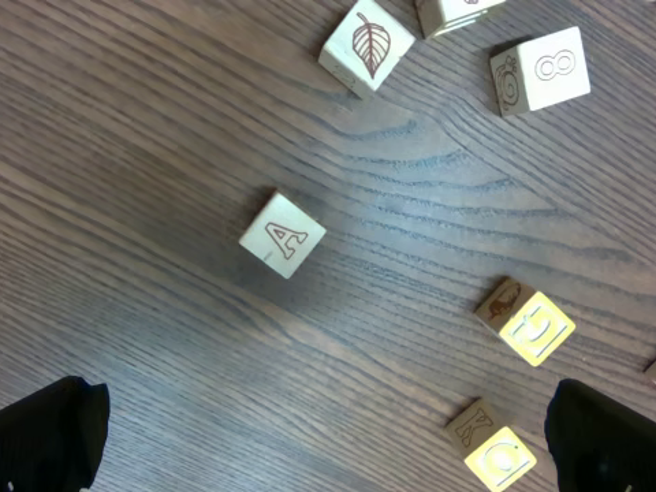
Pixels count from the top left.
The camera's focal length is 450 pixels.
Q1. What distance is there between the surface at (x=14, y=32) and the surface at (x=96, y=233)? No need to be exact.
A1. 0.10 m.

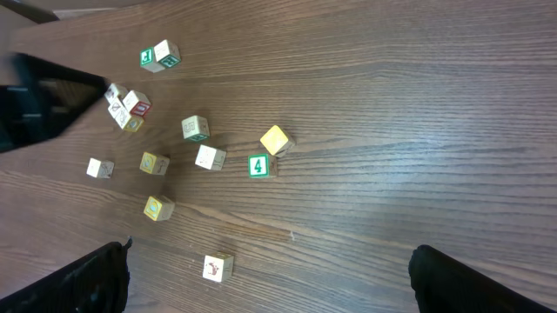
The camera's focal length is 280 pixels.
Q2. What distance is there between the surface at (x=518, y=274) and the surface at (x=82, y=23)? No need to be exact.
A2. 0.88 m.

